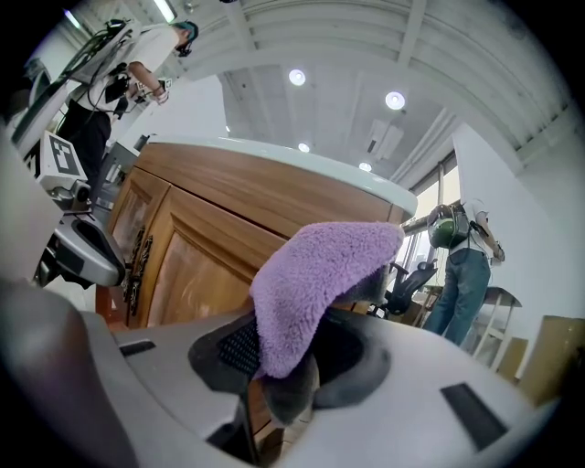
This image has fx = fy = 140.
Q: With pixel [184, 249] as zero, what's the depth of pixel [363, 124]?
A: 3.19 m
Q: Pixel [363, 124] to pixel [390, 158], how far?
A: 1.50 m
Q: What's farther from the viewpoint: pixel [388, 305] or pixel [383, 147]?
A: pixel [383, 147]
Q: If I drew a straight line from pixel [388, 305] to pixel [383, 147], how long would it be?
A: 4.81 m
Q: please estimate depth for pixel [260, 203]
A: 0.13 m
